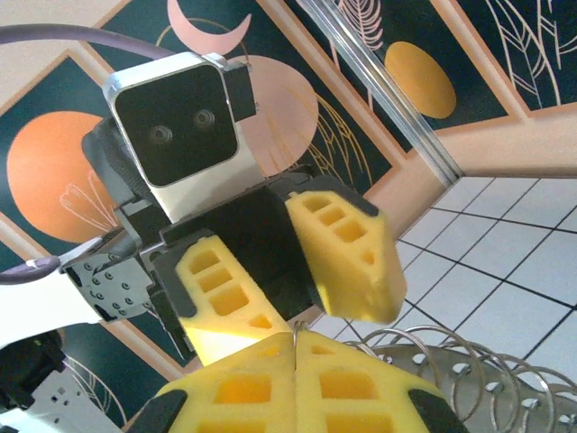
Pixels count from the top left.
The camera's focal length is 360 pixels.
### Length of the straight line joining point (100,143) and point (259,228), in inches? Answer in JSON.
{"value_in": 4.9}

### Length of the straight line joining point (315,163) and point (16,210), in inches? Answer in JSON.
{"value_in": 24.0}

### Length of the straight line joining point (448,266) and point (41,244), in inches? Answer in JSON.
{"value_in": 30.4}

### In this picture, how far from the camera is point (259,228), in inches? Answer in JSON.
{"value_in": 6.6}

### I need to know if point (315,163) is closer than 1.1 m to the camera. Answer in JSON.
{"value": true}

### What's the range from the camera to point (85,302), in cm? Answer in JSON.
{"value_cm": 26.9}

